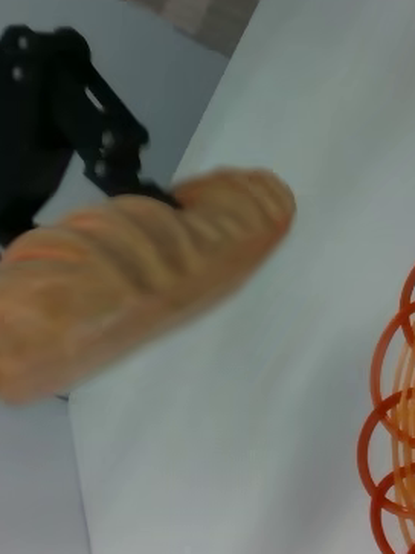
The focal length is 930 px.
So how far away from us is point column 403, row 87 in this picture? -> The depth is 19.7in.
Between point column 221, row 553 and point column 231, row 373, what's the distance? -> They're about 4.5in apart.
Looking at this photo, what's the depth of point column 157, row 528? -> 22.6in, roughly.
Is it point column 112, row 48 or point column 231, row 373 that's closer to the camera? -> That would be point column 231, row 373.
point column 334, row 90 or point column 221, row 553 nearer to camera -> Point column 221, row 553 is nearer.
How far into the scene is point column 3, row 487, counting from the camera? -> Approximately 26.9in.
